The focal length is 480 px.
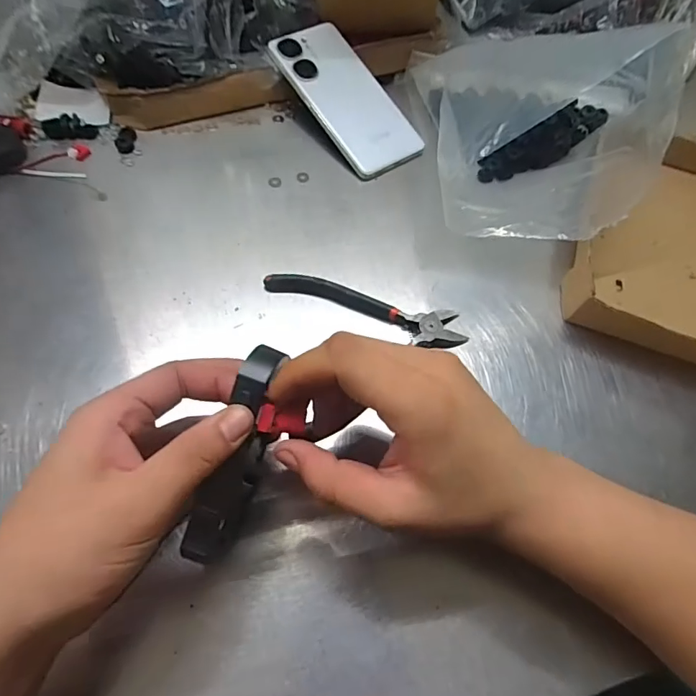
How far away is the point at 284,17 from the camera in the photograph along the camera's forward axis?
18.08 inches

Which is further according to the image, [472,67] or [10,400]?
[472,67]

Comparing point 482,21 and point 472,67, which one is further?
point 482,21

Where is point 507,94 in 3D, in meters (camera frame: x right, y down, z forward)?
(0.165, -0.261, 0.492)

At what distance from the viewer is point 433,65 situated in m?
0.491

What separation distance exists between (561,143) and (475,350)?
0.800 ft

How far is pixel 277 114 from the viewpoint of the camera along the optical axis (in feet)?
1.532

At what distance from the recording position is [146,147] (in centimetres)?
43.2

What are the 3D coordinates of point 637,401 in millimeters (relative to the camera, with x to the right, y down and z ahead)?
(203, 38, 336)

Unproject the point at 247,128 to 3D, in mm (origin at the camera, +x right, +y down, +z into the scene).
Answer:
(-96, -210, 457)

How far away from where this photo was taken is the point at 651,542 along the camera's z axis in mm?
226

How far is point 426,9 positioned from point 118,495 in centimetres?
53.6

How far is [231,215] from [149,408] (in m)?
0.225

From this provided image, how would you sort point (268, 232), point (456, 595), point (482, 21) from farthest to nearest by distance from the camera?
point (482, 21) > point (268, 232) > point (456, 595)

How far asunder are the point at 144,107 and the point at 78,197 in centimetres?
10.8

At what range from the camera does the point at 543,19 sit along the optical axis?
0.529m

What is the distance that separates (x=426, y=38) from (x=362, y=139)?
166 millimetres

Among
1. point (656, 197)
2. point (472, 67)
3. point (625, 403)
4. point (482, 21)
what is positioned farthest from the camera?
point (482, 21)

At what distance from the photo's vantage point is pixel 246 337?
0.340 m

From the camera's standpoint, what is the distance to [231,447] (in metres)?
0.212

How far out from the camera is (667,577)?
221 mm

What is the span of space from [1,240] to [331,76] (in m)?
0.318

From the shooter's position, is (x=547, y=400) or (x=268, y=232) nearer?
(x=547, y=400)
